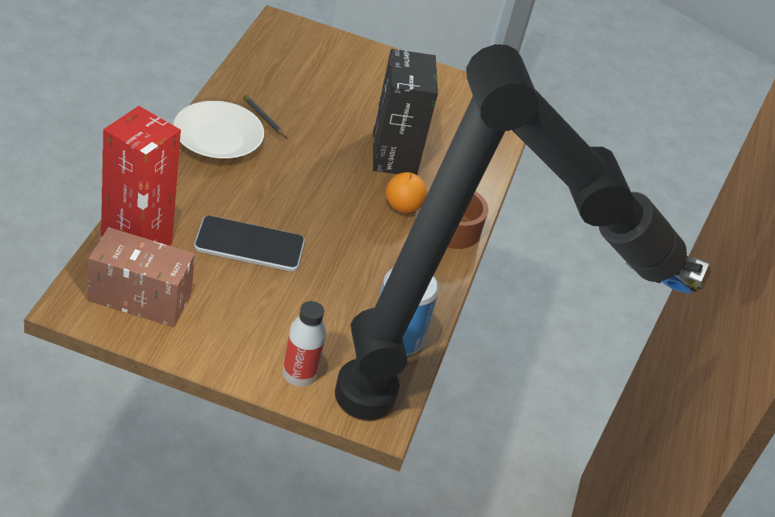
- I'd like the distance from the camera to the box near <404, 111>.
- The z-distance from the camera to the box near <404, 111> is 1.84 m.
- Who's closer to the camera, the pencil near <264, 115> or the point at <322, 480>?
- Between the pencil near <264, 115> and the point at <322, 480>, the one that comes first in depth is the pencil near <264, 115>.
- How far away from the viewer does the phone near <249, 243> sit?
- As far as I can tell, the phone near <249, 243> is 1.75 m from the camera.
